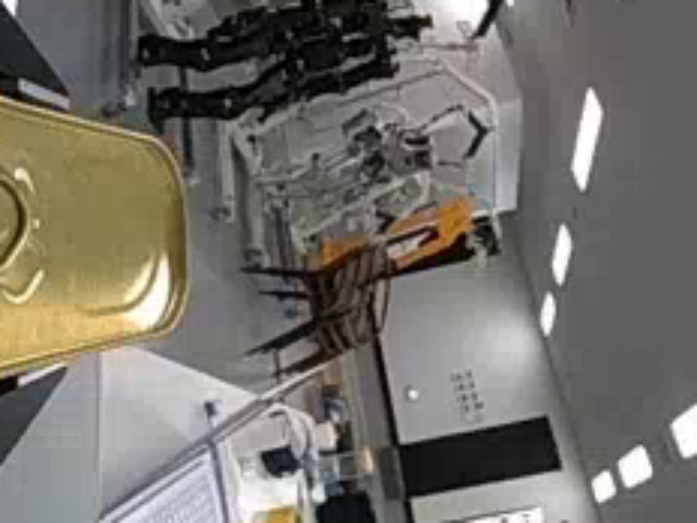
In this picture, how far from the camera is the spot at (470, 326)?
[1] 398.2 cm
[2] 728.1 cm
2
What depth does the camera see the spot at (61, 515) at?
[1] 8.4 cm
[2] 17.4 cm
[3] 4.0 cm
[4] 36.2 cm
4
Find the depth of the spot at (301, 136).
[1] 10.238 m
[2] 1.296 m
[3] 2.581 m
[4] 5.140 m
4
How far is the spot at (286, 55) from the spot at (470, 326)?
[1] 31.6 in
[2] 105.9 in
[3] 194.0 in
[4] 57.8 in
3
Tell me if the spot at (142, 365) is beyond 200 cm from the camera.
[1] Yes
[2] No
2
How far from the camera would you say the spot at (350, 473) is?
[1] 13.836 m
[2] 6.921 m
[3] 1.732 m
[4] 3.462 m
3
